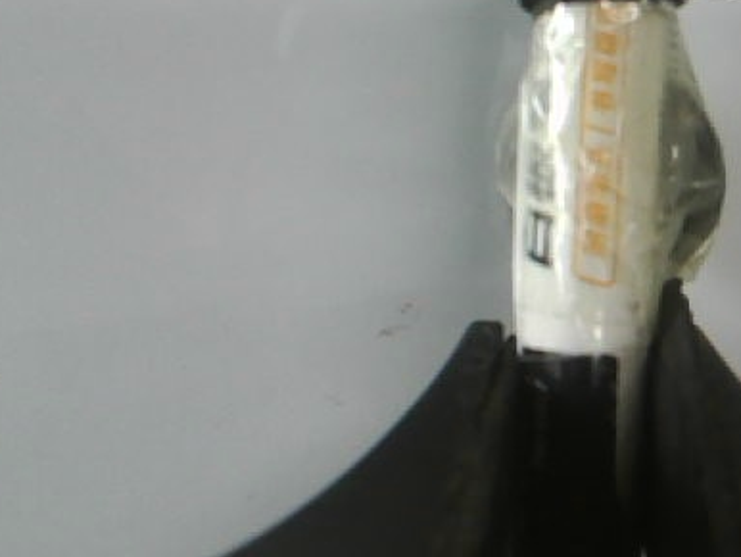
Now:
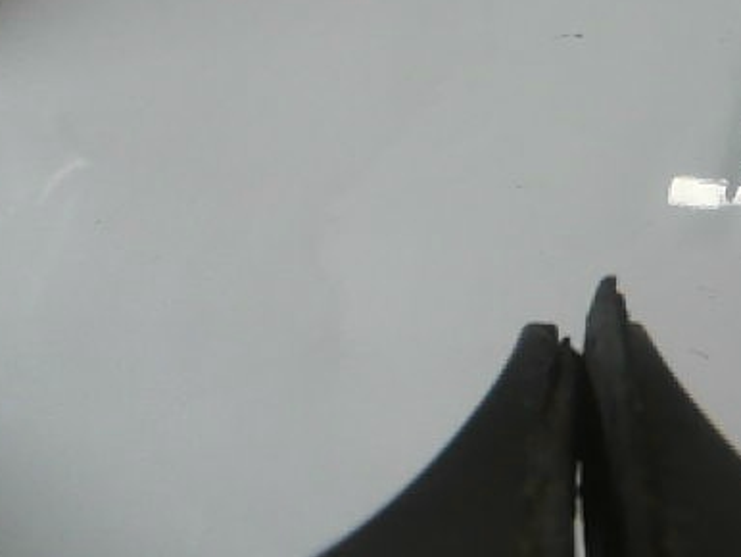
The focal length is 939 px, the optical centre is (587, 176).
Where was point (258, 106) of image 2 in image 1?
out of view
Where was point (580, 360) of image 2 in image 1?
on the gripper
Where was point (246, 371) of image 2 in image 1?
out of view
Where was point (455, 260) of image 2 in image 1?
out of view
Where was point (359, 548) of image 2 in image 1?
on the gripper
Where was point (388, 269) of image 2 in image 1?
out of view
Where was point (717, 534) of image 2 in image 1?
on the gripper
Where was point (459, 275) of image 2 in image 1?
out of view
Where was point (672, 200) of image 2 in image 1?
out of view
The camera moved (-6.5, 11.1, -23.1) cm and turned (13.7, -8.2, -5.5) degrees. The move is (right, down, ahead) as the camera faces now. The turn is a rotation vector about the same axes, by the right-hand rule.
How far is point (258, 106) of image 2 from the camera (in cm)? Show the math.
In image 1: out of view, so can't triangulate
Depth by eye ≈ 36.9 cm
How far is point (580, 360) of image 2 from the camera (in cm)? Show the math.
In image 1: it moves with the camera, so can't triangulate
Depth by eye ≈ 12.5 cm
